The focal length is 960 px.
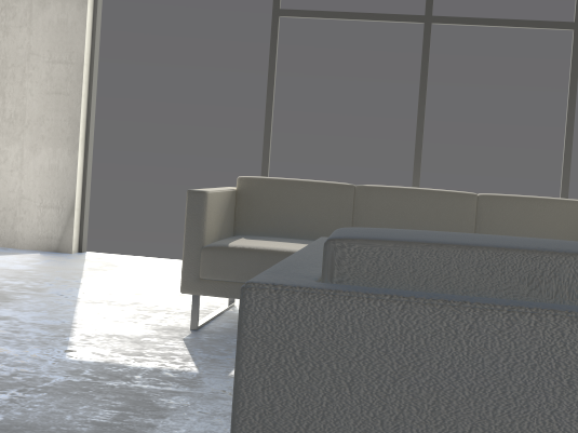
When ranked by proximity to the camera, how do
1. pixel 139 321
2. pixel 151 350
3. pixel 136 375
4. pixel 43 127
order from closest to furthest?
pixel 136 375 → pixel 151 350 → pixel 139 321 → pixel 43 127

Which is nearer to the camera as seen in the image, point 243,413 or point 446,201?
point 243,413

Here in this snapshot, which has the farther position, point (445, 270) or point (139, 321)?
point (139, 321)

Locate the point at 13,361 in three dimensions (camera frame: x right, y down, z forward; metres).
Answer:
(-0.93, 0.49, 3.24)

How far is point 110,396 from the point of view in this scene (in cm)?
287

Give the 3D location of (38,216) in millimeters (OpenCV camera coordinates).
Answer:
(-1736, 0, 6620)

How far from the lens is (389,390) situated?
3.62 ft

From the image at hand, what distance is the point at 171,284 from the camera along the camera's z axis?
17.8 feet

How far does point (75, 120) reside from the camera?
655cm

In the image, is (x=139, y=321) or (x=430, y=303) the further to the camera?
(x=139, y=321)

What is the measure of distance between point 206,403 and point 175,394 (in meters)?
0.13

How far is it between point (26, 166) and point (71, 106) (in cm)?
53

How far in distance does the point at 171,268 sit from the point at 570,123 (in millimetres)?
2752

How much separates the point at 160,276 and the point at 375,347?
4690mm

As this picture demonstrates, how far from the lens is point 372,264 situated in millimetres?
1164

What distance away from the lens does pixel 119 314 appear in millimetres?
4302

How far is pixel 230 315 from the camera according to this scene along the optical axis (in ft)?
14.7

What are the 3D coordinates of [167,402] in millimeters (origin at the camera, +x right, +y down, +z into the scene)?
(-360, 552, 2857)

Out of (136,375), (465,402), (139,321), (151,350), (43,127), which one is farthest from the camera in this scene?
(43,127)

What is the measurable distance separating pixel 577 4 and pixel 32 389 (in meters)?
4.62

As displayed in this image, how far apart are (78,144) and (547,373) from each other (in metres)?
5.79

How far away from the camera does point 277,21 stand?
6.47 metres

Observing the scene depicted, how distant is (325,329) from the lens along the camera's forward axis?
1111 mm
